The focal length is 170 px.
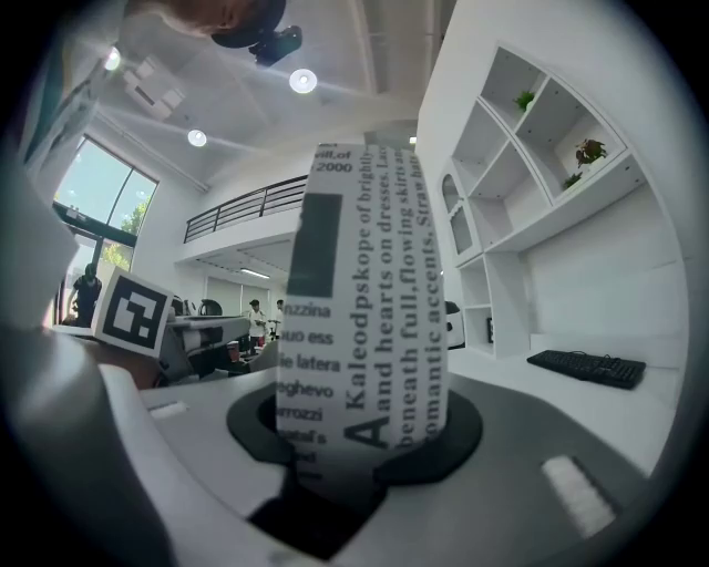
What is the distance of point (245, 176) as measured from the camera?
3.239 metres

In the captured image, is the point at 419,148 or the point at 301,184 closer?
the point at 419,148

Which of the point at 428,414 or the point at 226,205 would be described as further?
the point at 226,205

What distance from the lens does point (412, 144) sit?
122.49 inches

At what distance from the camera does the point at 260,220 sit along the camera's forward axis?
2.699m

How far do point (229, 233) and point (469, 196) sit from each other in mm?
3789

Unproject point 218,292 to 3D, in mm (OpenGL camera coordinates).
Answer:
(-4549, -404, -4622)

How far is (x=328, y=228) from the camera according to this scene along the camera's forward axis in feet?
0.221

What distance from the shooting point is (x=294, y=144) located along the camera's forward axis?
3048 millimetres

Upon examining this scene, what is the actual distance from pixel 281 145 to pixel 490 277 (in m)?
4.477

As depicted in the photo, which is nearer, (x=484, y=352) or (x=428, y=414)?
(x=428, y=414)

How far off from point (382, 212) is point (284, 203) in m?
3.428

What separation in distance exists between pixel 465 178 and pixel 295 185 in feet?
10.176

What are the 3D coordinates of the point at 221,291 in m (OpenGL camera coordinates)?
(-4.533, -0.372, -4.714)

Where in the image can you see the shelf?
(521, 166)

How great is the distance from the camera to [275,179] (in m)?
3.068

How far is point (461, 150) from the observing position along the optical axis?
0.723 m

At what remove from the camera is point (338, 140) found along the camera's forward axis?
3.170 metres
